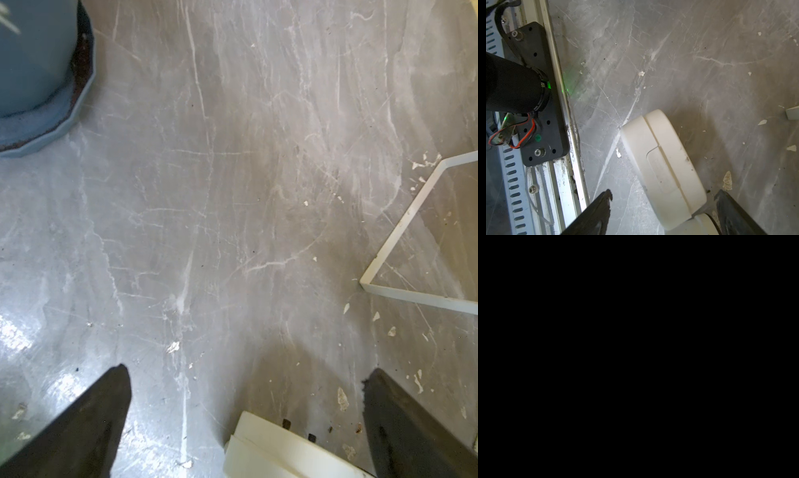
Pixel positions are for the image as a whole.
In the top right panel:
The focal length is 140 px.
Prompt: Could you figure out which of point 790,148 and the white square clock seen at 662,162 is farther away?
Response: point 790,148

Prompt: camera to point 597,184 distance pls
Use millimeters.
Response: 208

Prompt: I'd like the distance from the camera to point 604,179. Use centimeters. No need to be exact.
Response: 21

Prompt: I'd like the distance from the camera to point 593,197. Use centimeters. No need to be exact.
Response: 21

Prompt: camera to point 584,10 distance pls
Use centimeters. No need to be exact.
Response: 23

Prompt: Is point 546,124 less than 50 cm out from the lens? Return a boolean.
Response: True

